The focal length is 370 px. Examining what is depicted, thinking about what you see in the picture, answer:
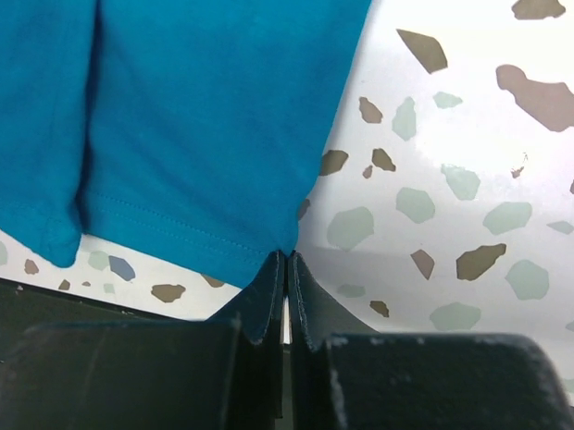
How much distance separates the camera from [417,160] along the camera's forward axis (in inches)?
4.99

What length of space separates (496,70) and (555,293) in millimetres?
86

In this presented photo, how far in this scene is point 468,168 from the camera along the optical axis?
0.407ft

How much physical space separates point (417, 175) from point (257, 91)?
64 mm

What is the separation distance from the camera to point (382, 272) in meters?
0.148

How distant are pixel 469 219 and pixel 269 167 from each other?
0.249 feet

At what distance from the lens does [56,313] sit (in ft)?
0.663

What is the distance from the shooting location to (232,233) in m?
0.155

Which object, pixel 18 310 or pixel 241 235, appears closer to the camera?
pixel 241 235

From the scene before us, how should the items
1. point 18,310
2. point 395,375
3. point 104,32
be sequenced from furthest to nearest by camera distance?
point 18,310 > point 104,32 > point 395,375

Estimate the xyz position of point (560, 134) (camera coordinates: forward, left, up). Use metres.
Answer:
(0.113, -0.087, 0.026)

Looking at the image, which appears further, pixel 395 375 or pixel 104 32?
pixel 104 32

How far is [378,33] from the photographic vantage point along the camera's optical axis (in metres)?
0.114

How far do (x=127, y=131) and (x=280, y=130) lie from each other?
62 millimetres

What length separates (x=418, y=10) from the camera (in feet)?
0.357

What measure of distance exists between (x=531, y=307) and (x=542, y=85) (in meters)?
0.083

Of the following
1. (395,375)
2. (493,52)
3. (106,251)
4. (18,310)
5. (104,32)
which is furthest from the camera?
(18,310)

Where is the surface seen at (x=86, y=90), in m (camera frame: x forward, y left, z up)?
(0.138, 0.076, 0.047)

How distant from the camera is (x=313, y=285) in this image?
0.107 metres

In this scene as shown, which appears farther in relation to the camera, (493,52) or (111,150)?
(111,150)

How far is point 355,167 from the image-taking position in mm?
133

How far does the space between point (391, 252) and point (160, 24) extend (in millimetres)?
118

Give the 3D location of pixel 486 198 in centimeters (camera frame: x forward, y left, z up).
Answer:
(12.7, -7.0, 0.6)
